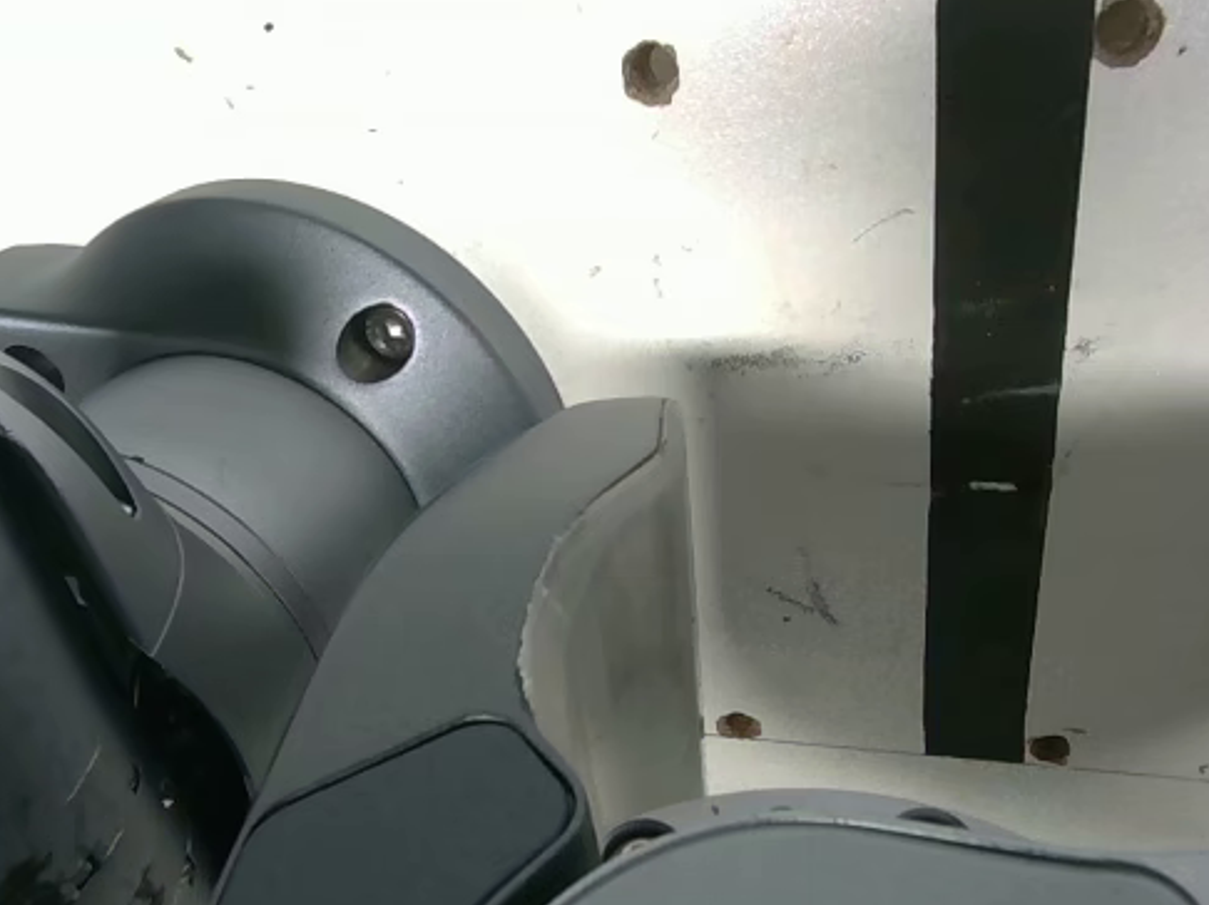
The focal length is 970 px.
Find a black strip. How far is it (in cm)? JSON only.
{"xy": [1016, 13], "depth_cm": 12.6}
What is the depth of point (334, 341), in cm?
15.6
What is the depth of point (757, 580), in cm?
19.0
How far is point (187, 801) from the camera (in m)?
0.121
